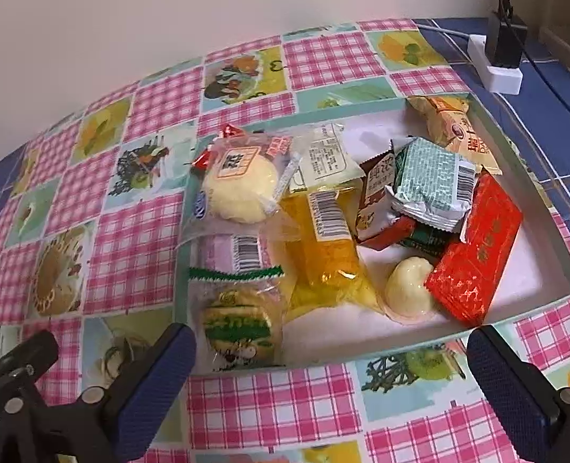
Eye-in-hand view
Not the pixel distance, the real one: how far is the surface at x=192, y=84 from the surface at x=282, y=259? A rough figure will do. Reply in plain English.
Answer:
The distance separating the surface at x=192, y=84 and the surface at x=282, y=259 is roughly 35 centimetres.
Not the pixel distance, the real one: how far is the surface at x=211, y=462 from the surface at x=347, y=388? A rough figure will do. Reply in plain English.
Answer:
The distance separating the surface at x=211, y=462 and the surface at x=347, y=388 is roughly 11 centimetres.
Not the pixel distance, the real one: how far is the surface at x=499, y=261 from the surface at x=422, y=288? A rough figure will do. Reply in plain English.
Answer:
The distance separating the surface at x=499, y=261 and the surface at x=422, y=288 is roughly 7 centimetres.
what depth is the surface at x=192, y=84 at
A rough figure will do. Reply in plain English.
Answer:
The surface at x=192, y=84 sits 44 centimetres from the camera.
